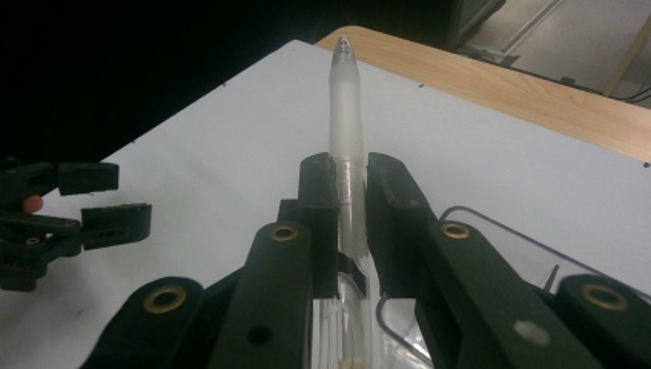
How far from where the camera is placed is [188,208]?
29.1 centimetres

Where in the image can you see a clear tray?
(498,237)

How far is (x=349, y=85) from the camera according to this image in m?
0.114

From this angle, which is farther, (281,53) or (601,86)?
(601,86)

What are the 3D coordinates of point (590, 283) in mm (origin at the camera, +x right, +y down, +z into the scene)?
(48, 18, 60)

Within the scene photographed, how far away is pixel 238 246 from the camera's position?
0.850 ft

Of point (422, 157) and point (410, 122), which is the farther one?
point (410, 122)

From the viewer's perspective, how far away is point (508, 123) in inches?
12.08

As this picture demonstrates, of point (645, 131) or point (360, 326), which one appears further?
point (645, 131)

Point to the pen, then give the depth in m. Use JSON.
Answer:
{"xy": [344, 116], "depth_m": 0.106}

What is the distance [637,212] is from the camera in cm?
23.5

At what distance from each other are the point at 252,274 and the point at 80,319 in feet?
0.823

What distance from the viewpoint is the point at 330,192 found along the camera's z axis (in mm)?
87

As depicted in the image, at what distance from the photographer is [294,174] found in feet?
0.988

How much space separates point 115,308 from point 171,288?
22.8 cm

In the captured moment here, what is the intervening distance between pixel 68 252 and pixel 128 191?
135 mm

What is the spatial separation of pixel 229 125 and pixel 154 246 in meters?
0.149

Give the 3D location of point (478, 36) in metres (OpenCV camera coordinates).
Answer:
(0.773, -0.747, 1.674)

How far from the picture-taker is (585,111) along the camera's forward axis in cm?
33.1
